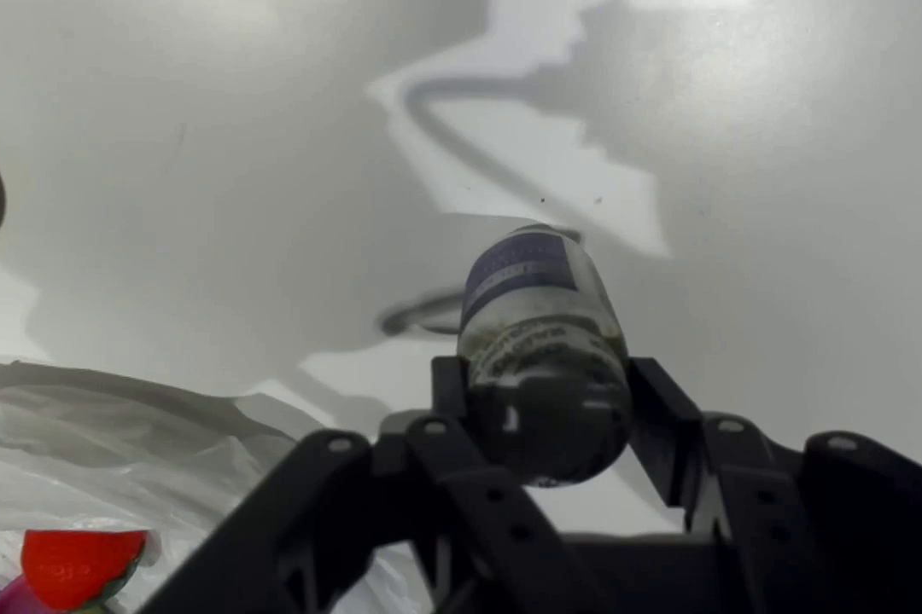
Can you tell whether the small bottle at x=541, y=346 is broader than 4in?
no
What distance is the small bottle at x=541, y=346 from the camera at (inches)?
5.6in
